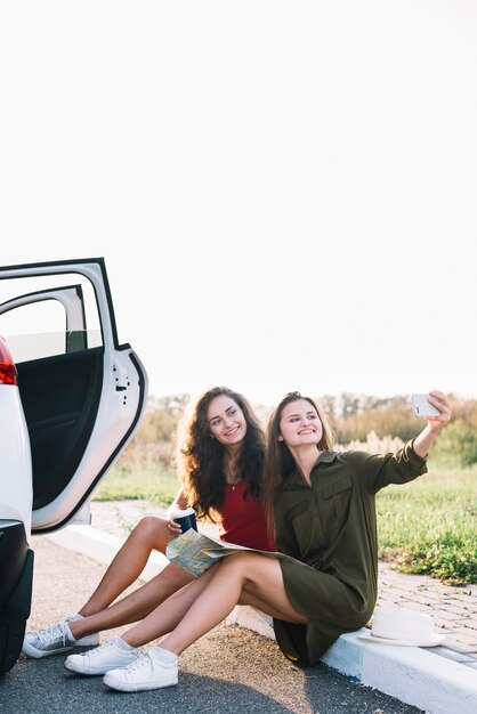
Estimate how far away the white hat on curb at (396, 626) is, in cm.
397.3
